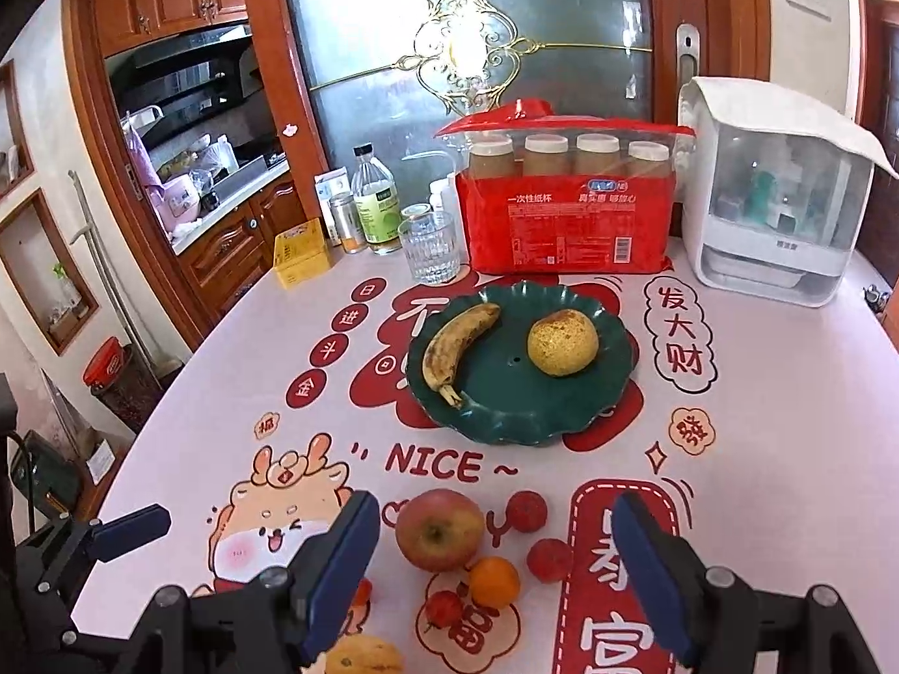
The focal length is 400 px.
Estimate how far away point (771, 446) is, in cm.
31.7
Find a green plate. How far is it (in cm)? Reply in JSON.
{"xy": [520, 412], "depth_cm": 37.5}
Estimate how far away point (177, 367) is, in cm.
120.1
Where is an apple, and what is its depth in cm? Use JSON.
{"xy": [439, 529], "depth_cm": 25.9}
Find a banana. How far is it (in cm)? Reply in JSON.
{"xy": [458, 349], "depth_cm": 40.5}
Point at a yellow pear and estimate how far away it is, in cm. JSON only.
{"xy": [562, 342], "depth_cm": 36.1}
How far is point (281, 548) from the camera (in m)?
0.306
